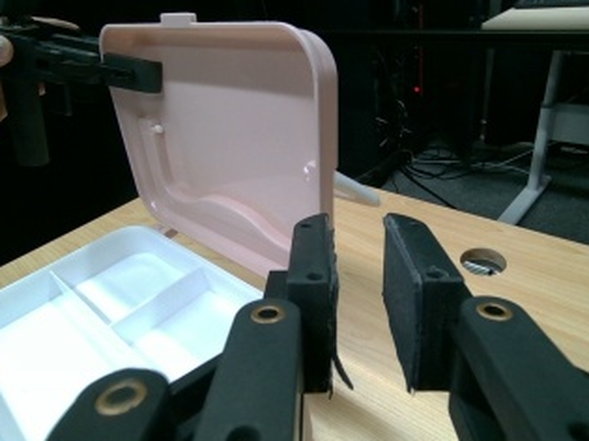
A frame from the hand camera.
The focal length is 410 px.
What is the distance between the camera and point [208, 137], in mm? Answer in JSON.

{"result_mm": 307}

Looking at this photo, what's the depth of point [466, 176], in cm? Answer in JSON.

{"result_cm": 188}

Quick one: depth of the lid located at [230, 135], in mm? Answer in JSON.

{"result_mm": 286}

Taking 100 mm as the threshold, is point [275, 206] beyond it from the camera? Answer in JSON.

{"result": true}

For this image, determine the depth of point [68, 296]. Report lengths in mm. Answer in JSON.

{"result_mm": 328}

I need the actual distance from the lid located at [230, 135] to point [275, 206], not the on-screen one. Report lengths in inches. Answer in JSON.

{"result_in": 2}

